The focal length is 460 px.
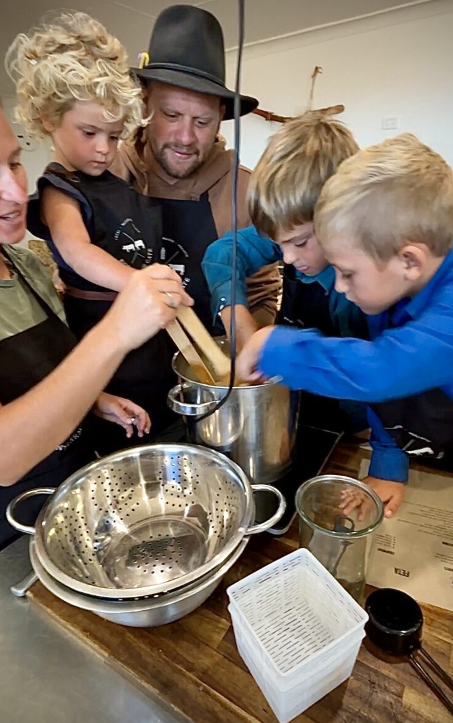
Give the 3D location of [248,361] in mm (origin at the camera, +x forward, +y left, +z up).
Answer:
(649, -32, 0)

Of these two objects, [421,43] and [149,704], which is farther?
[421,43]

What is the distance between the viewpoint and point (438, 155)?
63 cm

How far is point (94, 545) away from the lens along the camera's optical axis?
591 mm

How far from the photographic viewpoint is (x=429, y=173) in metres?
0.60

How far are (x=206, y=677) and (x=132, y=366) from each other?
0.69 meters

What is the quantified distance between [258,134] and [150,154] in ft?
11.0

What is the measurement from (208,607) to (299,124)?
0.73 metres

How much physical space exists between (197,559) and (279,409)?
0.75ft

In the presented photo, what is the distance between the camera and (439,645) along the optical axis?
0.48 metres

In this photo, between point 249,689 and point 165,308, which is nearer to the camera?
point 249,689

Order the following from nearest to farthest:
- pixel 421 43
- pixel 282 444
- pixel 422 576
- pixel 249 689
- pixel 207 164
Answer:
pixel 249 689, pixel 422 576, pixel 282 444, pixel 207 164, pixel 421 43

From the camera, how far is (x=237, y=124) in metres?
0.44

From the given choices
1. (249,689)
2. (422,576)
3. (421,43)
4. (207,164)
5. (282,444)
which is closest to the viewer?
(249,689)

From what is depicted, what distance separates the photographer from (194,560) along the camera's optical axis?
57cm

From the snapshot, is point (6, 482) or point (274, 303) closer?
point (6, 482)

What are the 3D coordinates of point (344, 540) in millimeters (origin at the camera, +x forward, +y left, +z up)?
(512, -134, -202)

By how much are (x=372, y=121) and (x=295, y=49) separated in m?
0.84

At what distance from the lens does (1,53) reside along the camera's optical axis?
3087mm

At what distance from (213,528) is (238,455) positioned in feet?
0.36

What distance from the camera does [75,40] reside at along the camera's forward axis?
34.4 inches

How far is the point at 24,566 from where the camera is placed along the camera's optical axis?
0.60m

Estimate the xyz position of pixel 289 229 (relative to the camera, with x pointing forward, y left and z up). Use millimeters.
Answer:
(742, -101, 212)
